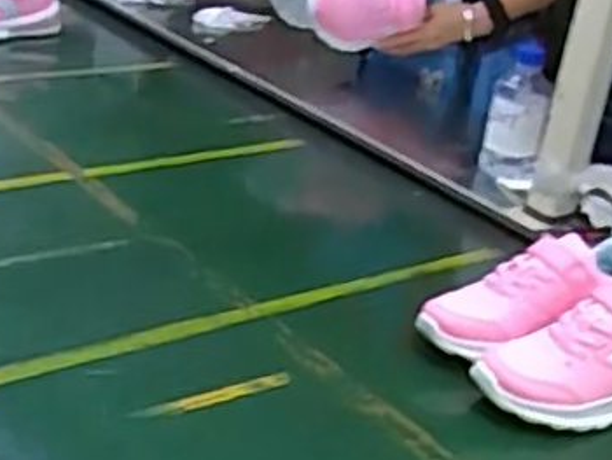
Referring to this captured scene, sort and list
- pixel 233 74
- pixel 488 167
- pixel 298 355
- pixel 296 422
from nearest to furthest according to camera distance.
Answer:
pixel 296 422
pixel 298 355
pixel 488 167
pixel 233 74

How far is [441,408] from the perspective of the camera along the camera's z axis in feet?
3.30

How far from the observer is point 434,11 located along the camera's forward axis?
1.70 metres

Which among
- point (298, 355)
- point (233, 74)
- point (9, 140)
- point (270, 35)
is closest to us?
point (298, 355)

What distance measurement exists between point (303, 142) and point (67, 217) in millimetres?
436

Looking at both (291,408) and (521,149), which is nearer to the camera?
(291,408)

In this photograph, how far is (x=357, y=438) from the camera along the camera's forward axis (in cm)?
86.9

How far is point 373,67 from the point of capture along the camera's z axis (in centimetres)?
189.1

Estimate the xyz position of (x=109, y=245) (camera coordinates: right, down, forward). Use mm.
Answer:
(-211, 17, 1154)

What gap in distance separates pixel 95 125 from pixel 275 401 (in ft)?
3.23

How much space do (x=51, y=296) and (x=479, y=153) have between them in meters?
0.67

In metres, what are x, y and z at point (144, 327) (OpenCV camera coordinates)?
(-0.150, 0.091, 1.001)

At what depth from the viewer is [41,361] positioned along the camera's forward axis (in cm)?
91.6

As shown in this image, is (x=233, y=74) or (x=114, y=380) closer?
(x=114, y=380)

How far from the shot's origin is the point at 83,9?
213.6 cm

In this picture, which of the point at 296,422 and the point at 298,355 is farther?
the point at 298,355

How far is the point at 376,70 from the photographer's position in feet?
6.24

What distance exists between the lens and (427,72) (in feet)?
5.95

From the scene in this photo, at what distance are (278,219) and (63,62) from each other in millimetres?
546

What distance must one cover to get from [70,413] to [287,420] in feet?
0.58

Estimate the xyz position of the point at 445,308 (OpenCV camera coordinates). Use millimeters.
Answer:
(130, 74, 1018)

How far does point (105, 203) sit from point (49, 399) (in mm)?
419

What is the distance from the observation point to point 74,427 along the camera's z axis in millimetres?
836
